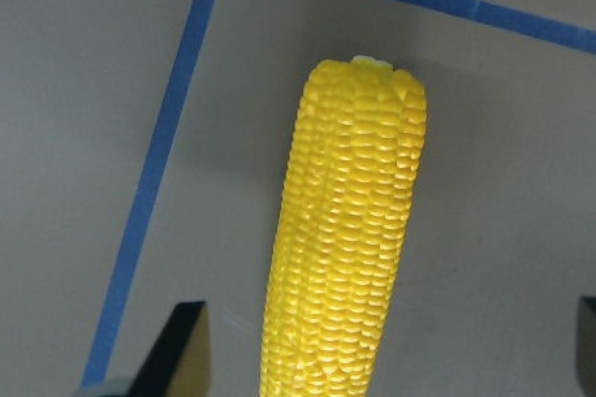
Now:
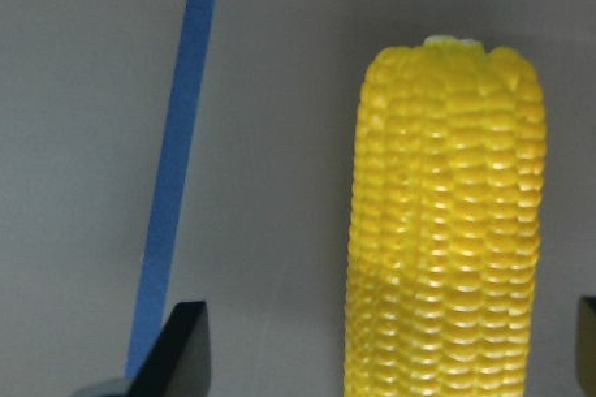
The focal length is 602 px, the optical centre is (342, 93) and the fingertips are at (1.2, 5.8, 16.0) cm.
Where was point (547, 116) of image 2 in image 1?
[428, 120]
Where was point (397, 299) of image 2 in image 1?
[307, 229]
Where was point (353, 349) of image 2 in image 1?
[275, 261]
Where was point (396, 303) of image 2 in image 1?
[306, 231]
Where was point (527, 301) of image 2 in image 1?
[395, 242]
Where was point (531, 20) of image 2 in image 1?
[438, 50]
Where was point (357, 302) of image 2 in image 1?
[282, 230]
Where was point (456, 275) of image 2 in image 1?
[346, 216]
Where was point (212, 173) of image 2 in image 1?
[194, 133]
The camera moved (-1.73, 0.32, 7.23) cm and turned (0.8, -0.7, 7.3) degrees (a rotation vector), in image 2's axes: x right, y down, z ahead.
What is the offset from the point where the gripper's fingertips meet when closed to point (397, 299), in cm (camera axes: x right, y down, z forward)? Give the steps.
In image 1: (307, 229)
Lens distortion: small
Corrected for the turn = (307, 229) rotated by (-0.8, 0.7, -7.3) degrees = (332, 241)
Parallax in x = 332 - 397 = -65 px
Pixels from centre = 332 - 342 = -10 px
Depth = (focal length * move right - pixels from centre * move ahead) / parallax = (602 * (-1.73) - (-10) * 7.23) / (-65) = (-1041.46 - (-72.3)) / (-65) = -969.16 / (-65) = 14.9 cm
Right of the camera = (x - centre x) * depth / focal length = (397 - 342) * 14.9 / 602 = 1.4 cm
Down from the camera = (y - centre y) * depth / focal length = (299 - 93) * 14.9 / 602 = 5.1 cm
Offset = (right, down, depth) - fingertips = (1.4, 5.1, 14.9) - (1.2, 5.8, 16.0) = (0.2, -0.7, -1.1) cm
Between the fingers? yes
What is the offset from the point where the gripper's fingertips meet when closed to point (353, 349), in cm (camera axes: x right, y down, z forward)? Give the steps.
In image 1: (275, 261)
Lens distortion: small
Corrected for the turn = (275, 261) rotated by (-0.8, 0.7, -7.3) degrees = (305, 277)
Parallax in y = 277 - 349 = -72 px
Pixels from centre = 277 - 93 = 184 px
Depth = (focal length * move down - pixels from centre * move ahead) / parallax = (602 * 0.32 - 184 * 7.23) / (-72) = (192.64 - 1330.32) / (-72) = -1137.68 / (-72) = 15.8 cm
Right of the camera = (x - centre x) * depth / focal length = (353 - 342) * 15.8 / 602 = 0.3 cm
Down from the camera = (y - centre y) * depth / focal length = (349 - 93) * 15.8 / 602 = 6.7 cm
Offset = (right, down, depth) - fingertips = (0.3, 6.7, 15.8) - (1.2, 5.8, 16.0) = (-0.9, 0.9, -0.2) cm
Between the fingers? yes
